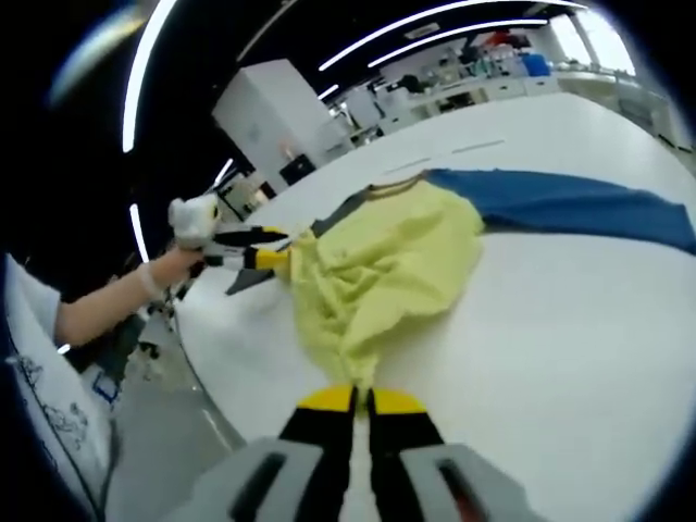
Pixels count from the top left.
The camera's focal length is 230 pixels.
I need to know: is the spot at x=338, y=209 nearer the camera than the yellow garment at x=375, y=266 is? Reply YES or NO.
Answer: NO
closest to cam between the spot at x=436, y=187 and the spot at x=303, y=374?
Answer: The spot at x=303, y=374
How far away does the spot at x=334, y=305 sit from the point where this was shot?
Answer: 8.7 inches
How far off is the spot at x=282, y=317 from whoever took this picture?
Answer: 12.4 inches
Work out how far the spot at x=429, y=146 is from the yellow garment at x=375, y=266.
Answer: 17.8 inches
